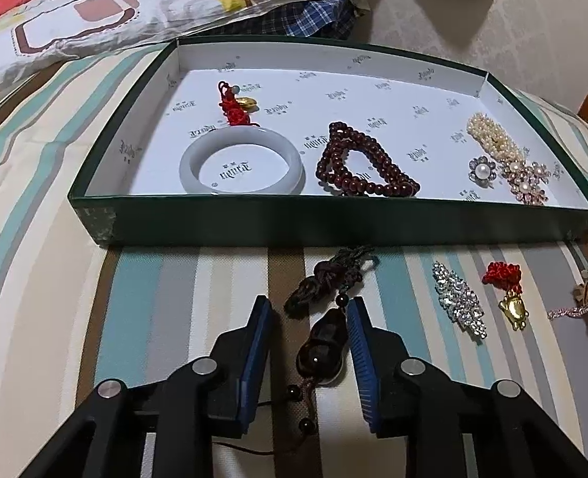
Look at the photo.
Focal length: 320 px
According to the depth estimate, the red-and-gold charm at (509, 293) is 141 mm from the camera.
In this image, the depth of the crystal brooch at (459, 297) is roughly 135 mm.
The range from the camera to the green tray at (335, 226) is 140 mm.
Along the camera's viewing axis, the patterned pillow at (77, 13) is 391 mm out.
